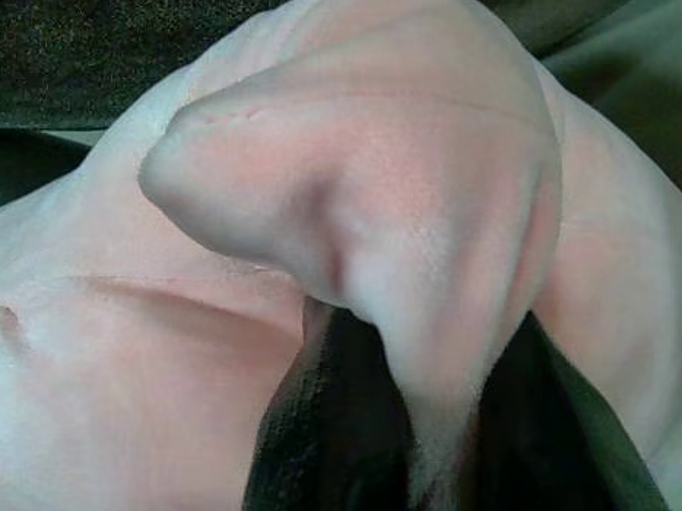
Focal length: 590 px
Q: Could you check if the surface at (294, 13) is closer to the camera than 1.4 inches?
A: no
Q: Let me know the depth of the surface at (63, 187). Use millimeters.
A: About 136 millimeters from the camera.
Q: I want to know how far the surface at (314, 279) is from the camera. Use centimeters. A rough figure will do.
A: 7 centimeters or so.
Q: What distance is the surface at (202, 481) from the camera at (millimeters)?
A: I'd estimate 105 millimeters.
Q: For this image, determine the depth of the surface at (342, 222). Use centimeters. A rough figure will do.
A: Approximately 6 centimeters.
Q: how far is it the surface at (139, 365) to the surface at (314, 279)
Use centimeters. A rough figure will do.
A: It comes to 6 centimeters.
